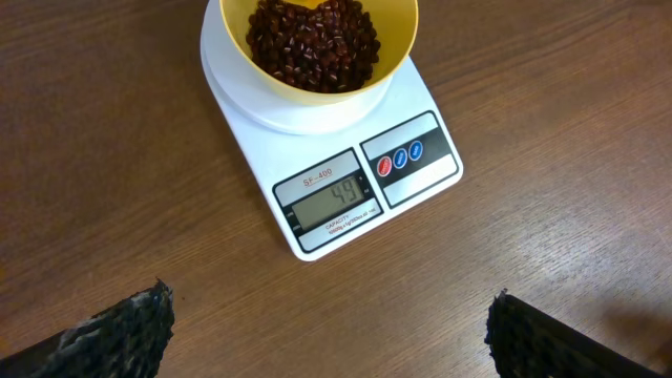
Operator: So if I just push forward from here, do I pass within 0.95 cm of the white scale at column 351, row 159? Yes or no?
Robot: no
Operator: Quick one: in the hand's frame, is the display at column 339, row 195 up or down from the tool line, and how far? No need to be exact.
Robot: 4 cm down
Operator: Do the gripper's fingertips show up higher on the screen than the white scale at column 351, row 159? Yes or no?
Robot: no
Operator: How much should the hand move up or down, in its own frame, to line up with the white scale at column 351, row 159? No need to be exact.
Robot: 2 cm down
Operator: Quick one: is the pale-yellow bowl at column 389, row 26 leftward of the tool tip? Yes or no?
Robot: no
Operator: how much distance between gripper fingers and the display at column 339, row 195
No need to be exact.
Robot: 16 cm
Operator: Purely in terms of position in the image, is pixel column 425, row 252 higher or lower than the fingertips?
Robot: higher
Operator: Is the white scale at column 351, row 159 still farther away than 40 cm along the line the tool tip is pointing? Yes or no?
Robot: no
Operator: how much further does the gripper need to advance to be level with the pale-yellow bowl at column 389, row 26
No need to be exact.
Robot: 19 cm
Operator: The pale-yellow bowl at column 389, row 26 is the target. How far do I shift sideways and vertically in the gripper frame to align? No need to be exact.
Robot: 4 cm to the right, 7 cm up
